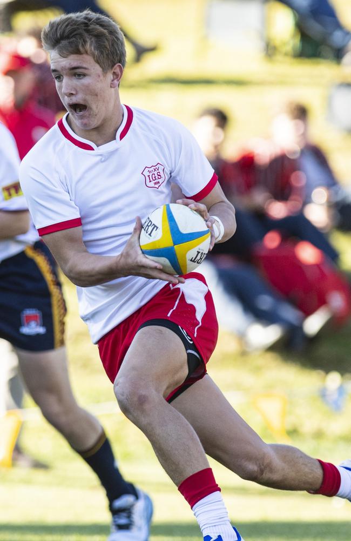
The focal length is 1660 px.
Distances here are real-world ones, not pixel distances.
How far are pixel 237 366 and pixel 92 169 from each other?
1160 centimetres

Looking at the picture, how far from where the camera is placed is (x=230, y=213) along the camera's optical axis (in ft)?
25.9

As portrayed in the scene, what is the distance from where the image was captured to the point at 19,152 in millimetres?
12859

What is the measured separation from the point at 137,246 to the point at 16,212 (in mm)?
2855

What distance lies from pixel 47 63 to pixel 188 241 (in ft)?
50.2

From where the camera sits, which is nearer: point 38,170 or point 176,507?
point 38,170

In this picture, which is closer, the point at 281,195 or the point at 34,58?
the point at 34,58

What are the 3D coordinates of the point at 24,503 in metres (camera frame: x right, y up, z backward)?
(-1.08, -1.65, -11.82)

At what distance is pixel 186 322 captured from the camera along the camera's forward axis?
7387mm

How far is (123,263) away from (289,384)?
11.2 m

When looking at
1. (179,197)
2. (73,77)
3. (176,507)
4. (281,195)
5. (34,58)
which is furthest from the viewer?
(281,195)

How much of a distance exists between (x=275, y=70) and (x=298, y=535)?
33452mm

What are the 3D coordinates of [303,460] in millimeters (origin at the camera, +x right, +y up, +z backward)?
(608, -903, -7922)

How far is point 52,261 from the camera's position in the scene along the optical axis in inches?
410

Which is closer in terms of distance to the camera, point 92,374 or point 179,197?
point 179,197

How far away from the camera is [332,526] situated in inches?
403

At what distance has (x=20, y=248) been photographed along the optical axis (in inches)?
393

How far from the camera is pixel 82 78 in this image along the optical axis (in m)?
7.09

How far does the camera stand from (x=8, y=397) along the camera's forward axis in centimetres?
1418

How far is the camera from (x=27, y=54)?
14453 millimetres

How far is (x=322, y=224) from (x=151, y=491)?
29.4ft

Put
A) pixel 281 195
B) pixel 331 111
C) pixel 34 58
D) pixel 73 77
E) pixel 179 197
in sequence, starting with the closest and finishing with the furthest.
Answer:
pixel 73 77
pixel 179 197
pixel 34 58
pixel 281 195
pixel 331 111

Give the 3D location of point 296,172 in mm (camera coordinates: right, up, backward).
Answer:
(1510, 1221, -20734)
